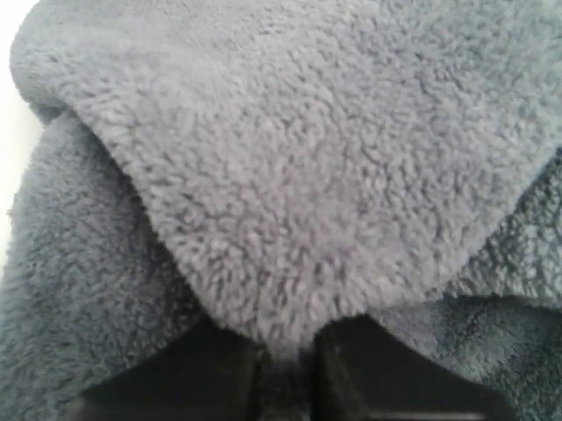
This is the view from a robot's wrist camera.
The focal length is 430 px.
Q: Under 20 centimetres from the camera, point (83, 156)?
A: yes
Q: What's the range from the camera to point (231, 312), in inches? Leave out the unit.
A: 3.2
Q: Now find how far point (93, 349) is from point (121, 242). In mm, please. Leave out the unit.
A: 28
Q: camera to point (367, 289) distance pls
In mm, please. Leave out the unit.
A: 89
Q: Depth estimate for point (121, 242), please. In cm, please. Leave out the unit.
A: 11.4
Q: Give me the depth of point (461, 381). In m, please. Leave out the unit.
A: 0.061
